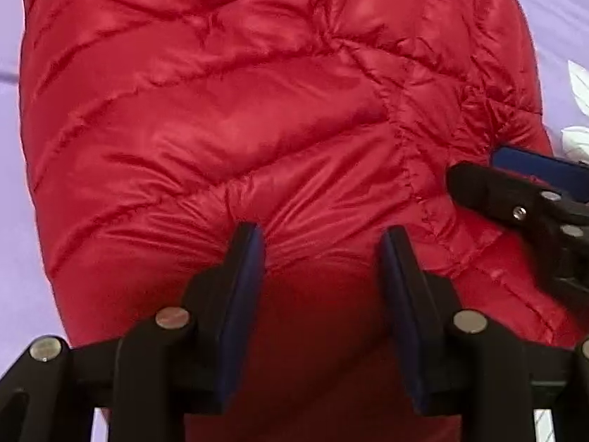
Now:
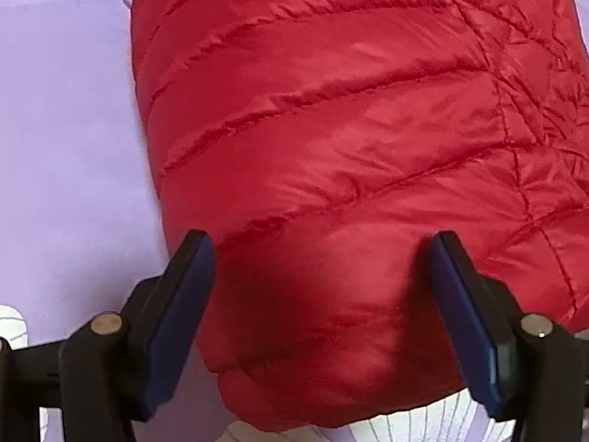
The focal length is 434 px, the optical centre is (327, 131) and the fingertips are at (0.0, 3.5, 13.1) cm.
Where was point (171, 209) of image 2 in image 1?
[64, 310]
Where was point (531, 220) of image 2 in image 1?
[458, 265]
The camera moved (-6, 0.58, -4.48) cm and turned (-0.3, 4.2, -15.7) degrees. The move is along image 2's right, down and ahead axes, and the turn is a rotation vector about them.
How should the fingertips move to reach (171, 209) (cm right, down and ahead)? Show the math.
Match in image 1: (64, 310)
Lens distortion: too large to triangulate
Depth ≈ 15.9 cm
Right of the camera ≈ -6.1 cm
Down from the camera ≈ 3.0 cm
Offset = (right, down, depth) - fingertips = (-6.1, 3.0, 15.9) - (0.0, 3.5, 13.1) = (-6.1, -0.5, 2.8) cm
Between the fingers? no
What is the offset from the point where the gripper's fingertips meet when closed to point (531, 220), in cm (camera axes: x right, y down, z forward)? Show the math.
Match in image 1: (458, 265)
Lens distortion: too large to triangulate
Depth ≈ 13.7 cm
Right of the camera ≈ 7.1 cm
Down from the camera ≈ 3.1 cm
Offset = (right, down, depth) - fingertips = (7.1, 3.1, 13.7) - (0.0, 3.5, 13.1) = (7.1, -0.4, 0.6) cm
Between the fingers? no
